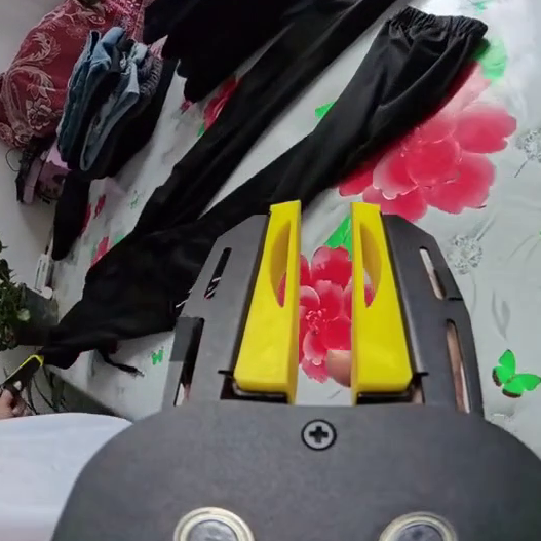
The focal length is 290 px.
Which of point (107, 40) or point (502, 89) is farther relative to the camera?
point (107, 40)

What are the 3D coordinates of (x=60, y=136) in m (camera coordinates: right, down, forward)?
(-0.684, -0.378, 0.715)

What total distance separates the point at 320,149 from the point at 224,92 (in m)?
0.386

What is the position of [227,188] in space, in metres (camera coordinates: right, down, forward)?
(-0.076, -0.137, 0.475)

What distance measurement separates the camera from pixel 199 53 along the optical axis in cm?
52.2

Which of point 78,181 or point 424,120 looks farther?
point 78,181

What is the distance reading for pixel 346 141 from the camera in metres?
0.307

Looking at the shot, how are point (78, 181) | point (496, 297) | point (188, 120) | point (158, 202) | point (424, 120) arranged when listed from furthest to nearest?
1. point (78, 181)
2. point (188, 120)
3. point (158, 202)
4. point (424, 120)
5. point (496, 297)

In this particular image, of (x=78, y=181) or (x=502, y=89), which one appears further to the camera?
(x=78, y=181)

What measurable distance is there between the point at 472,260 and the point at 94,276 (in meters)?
0.734

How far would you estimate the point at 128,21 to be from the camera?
3.916ft

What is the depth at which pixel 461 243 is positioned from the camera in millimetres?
229

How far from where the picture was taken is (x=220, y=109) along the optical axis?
56.4 centimetres

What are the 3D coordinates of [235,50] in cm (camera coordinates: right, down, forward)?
(-9.4, -48.0, 51.8)

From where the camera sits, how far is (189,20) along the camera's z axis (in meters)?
0.450

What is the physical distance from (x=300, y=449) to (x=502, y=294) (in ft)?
0.798

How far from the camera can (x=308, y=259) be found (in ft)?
1.121

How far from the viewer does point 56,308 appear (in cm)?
104.2

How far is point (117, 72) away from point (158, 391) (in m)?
0.755

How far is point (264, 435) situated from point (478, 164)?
29.8 centimetres

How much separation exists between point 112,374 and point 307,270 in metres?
0.571

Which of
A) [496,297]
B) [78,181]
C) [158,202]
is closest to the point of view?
[496,297]

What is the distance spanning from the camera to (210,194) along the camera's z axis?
49.4cm
